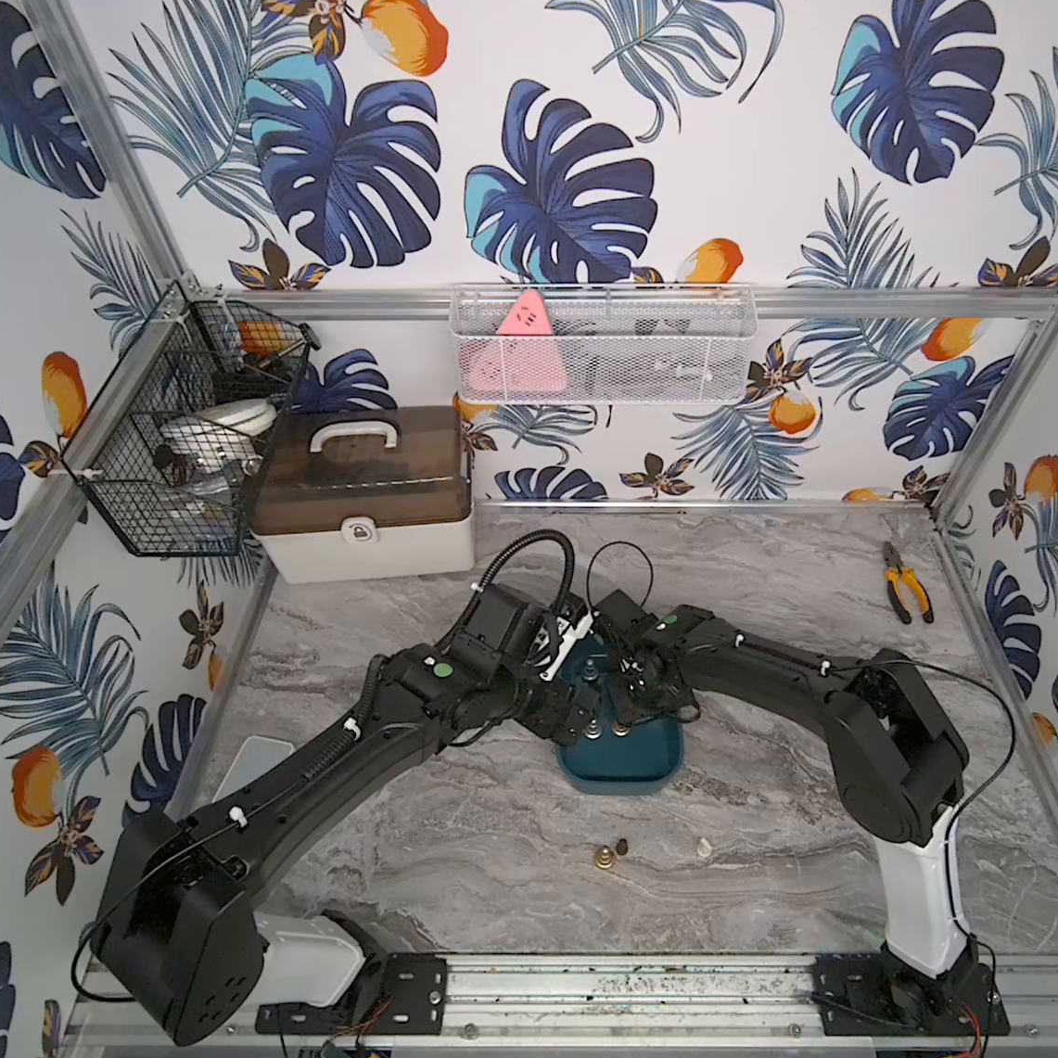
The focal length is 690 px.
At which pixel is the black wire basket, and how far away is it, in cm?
(169, 451), 85.3 cm
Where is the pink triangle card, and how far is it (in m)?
(525, 343), 0.942 m
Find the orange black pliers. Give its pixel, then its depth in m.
(898, 577), 1.135 m
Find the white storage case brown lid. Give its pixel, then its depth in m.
(357, 492), 1.041 m
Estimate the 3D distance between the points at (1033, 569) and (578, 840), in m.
0.77
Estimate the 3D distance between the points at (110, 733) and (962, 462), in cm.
131.5
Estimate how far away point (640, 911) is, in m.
0.82
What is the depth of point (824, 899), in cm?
83.3
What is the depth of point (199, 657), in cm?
101.9
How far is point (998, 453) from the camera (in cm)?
112.7
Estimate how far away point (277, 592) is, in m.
1.14
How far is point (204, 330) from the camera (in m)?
0.96
